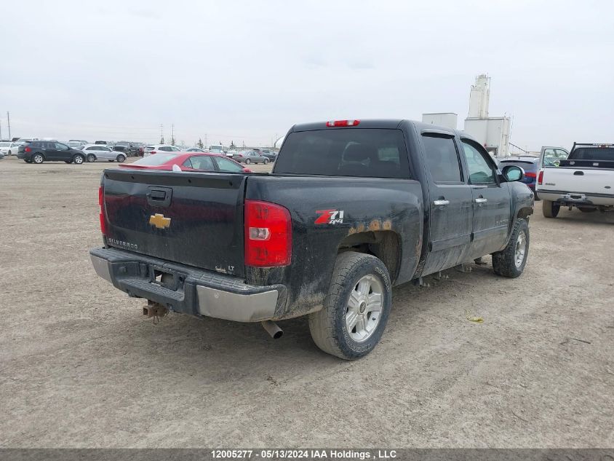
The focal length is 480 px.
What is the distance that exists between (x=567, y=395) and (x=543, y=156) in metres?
14.6

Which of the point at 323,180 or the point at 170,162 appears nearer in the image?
the point at 323,180

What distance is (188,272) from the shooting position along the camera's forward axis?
10.8ft

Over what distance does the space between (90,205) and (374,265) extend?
1145 cm

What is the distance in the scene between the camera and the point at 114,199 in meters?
3.88

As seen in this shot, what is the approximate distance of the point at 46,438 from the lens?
2.70 m

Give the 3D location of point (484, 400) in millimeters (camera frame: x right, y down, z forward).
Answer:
(1183, 1137, 3198)

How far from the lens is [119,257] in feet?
12.3

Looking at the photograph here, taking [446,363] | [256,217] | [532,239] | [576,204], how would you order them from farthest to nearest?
[576,204]
[532,239]
[446,363]
[256,217]

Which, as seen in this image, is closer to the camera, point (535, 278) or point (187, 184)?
point (187, 184)

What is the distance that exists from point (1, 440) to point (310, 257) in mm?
2060

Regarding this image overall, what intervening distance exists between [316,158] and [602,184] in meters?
8.96

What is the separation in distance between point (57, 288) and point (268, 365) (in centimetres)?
314

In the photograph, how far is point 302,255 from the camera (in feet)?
10.3

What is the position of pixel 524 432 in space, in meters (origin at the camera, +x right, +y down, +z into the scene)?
(1.29, 1.20, 2.85)

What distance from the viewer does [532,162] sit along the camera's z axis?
15.3m

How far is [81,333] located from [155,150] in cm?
3725

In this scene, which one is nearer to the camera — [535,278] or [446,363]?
[446,363]

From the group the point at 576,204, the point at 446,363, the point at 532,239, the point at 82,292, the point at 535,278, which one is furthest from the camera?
the point at 576,204

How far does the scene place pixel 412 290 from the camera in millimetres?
5788

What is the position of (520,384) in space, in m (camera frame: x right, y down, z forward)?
(1.53, 1.10, 3.42)

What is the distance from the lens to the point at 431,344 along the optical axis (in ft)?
13.5

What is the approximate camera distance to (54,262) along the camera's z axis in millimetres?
6577
